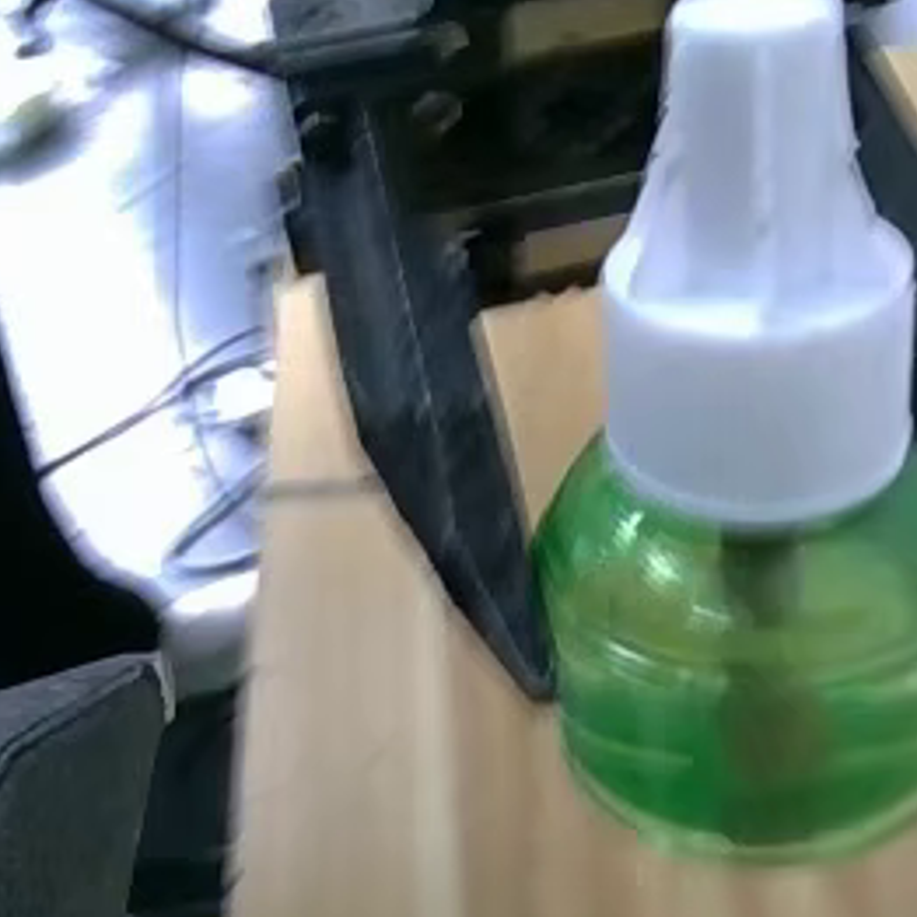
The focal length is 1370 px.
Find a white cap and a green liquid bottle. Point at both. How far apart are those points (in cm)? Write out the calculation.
White cap: at (754, 278), depth ≈ 9.9 cm
Green liquid bottle: at (761, 565), depth ≈ 11.3 cm
Gap in the image plane ≈ 2.1 cm
Depth gap = 11.3 − 9.9 = 1.4 cm
Total distance = √(gap in the image plane² + depth gap²) = √(2.1² + 1.4²) = 2.5 cm
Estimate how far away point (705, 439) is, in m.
0.106
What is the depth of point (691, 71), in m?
0.094
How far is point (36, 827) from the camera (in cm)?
7.9
